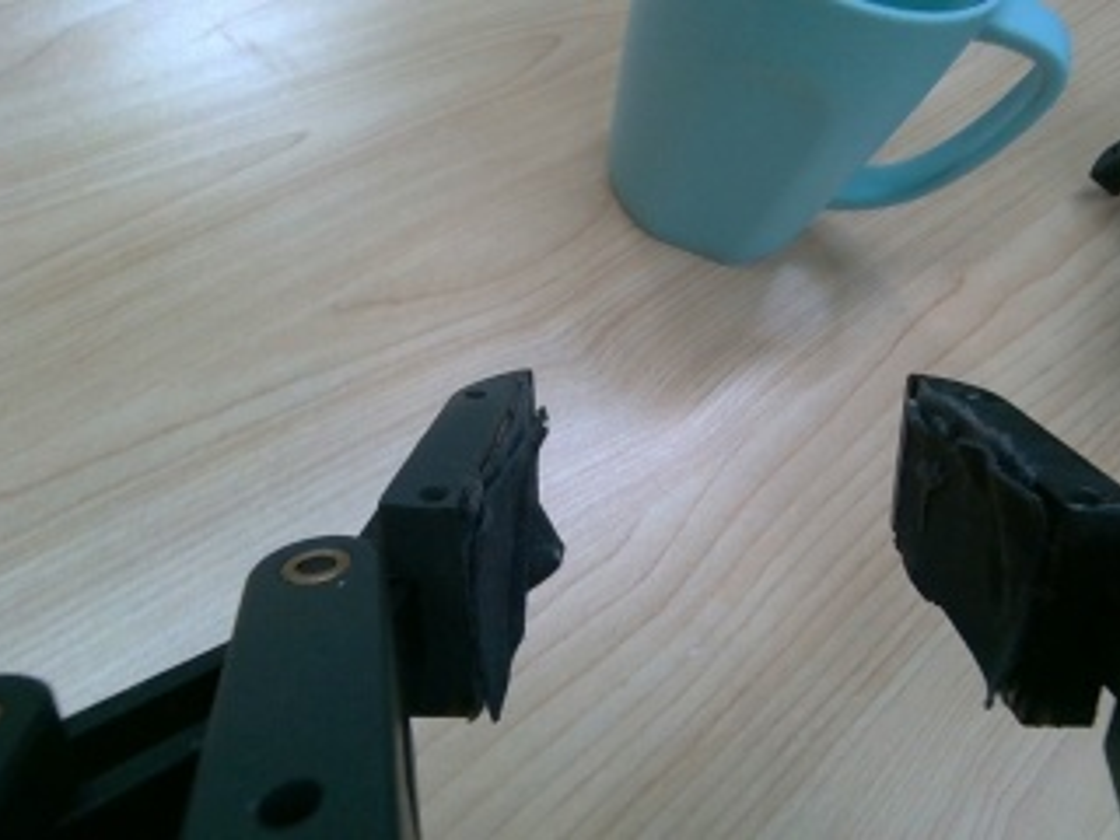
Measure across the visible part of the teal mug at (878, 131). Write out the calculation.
Actual size ~ 11.7 cm
Edges: (614, 131), (1023, 131)
Size in pixels = 1023 - 614 = 409 px
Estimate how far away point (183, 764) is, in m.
0.063
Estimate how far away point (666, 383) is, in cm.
22.3
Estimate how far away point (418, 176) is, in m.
0.231
